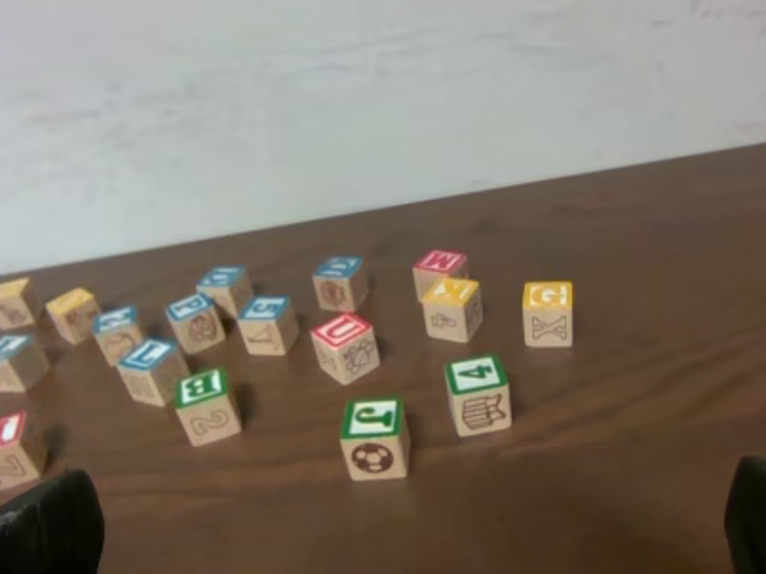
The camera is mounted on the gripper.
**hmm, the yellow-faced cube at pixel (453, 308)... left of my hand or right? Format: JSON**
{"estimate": "right"}

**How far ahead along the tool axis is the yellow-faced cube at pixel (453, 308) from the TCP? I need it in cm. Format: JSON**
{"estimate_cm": 28.7}

